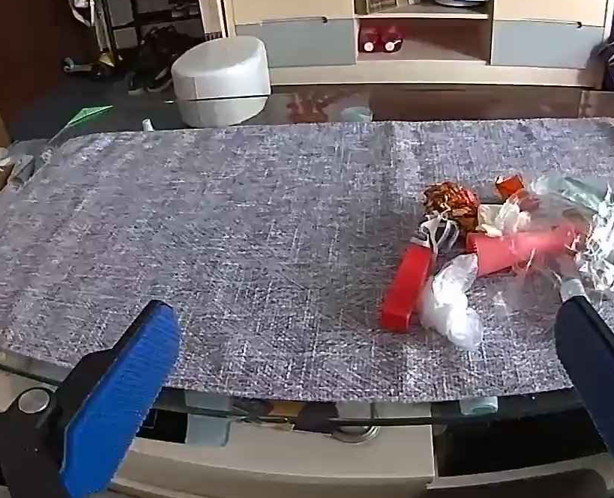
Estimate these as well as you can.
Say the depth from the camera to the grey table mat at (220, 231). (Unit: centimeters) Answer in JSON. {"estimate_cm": 45.4}
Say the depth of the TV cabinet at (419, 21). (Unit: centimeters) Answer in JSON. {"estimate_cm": 163.1}
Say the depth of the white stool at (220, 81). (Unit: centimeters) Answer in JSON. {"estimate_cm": 128.8}
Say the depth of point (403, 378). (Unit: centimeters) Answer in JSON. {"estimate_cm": 30.6}
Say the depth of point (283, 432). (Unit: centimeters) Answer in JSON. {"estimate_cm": 45.3}
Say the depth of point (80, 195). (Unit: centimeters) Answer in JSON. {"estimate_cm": 53.2}
